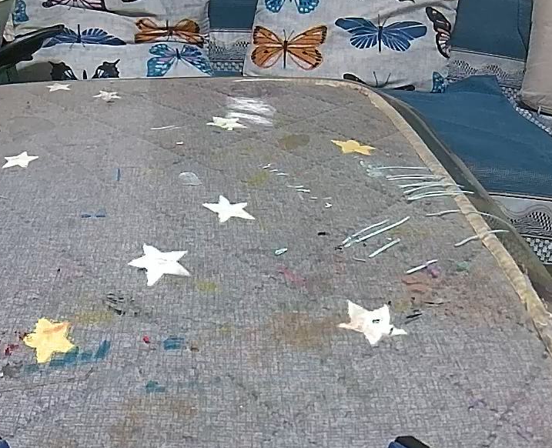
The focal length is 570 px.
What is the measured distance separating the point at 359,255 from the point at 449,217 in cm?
6.7

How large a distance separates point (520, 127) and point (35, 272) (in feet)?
4.771

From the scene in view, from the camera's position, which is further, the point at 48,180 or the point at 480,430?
the point at 48,180

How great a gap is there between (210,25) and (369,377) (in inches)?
63.28

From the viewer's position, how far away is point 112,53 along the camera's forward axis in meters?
1.479

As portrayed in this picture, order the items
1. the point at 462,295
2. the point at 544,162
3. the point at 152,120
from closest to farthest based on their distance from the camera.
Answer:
the point at 462,295, the point at 152,120, the point at 544,162

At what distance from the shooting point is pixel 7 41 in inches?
49.27

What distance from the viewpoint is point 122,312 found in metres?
0.197

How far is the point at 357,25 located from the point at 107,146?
1358 mm

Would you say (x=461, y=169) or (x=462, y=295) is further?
(x=461, y=169)

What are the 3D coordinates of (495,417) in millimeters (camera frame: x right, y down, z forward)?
(72, 59, 166)

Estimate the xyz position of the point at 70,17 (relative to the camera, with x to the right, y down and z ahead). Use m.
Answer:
(-0.569, -0.616, 1.505)

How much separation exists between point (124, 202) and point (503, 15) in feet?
5.673

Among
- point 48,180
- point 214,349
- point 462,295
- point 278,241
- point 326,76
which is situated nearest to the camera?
point 214,349

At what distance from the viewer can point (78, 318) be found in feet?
0.632

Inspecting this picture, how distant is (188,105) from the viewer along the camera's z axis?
1.312 feet

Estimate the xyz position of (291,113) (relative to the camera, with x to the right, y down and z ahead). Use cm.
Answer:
(1.2, -7.7, 39.5)

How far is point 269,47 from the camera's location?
1.566m

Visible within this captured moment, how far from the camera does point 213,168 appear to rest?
306 mm

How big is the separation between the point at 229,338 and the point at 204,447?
0.155ft

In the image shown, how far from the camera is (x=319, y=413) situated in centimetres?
16.3

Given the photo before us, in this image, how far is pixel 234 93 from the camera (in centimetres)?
43.1

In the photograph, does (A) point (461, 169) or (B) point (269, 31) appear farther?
(B) point (269, 31)
